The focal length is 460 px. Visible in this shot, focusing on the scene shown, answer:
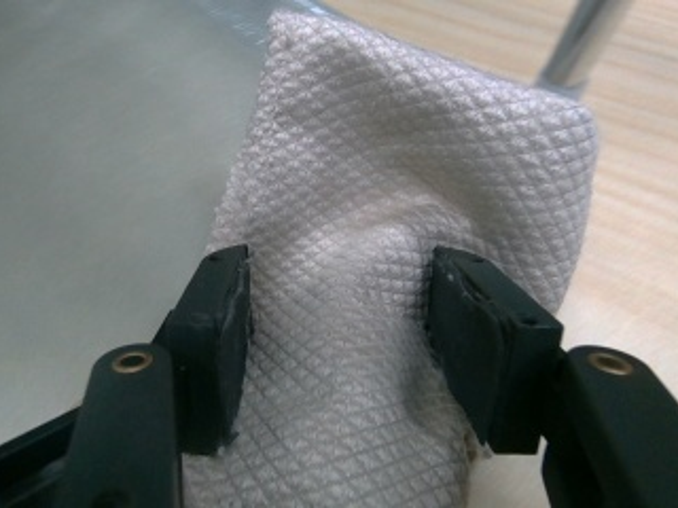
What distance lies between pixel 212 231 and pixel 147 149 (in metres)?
0.060

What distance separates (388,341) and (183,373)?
0.044 m

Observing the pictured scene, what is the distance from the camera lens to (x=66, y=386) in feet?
0.344

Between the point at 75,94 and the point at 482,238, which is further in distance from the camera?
the point at 75,94

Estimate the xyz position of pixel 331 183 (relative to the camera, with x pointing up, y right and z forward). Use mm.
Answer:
(16, -2, 101)

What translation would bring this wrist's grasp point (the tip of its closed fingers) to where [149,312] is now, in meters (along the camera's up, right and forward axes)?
(-0.009, -0.048, 0.003)

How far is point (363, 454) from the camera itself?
0.085m

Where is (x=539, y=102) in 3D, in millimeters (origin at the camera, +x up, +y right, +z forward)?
(29, 38, 92)

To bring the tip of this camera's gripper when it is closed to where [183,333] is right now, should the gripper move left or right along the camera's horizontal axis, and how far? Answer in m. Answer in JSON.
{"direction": "left", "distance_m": 0.023}

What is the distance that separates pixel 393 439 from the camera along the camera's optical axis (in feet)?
0.288

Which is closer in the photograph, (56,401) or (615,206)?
(56,401)

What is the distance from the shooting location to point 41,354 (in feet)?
0.354

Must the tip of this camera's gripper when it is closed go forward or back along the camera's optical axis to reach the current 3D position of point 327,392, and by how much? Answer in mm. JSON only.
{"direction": "back", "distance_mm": 22}

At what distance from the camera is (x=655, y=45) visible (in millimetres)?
177

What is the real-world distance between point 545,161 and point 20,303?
0.130m

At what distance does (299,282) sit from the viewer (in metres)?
0.101

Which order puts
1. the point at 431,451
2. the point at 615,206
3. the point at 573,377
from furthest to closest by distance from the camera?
the point at 615,206 → the point at 431,451 → the point at 573,377

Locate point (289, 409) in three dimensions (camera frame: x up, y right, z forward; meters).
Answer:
(-0.030, -0.010, 0.089)

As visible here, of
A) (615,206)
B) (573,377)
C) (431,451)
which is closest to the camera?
(573,377)

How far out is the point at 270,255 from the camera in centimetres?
10.4

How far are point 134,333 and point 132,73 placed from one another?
0.341 feet

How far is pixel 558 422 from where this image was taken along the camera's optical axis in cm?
6.9

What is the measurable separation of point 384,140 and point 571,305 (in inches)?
2.58

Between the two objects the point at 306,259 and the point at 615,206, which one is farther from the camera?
the point at 615,206

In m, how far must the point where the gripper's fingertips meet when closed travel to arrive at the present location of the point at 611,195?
0.089

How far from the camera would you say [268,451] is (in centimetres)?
8.5

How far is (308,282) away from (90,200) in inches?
3.15
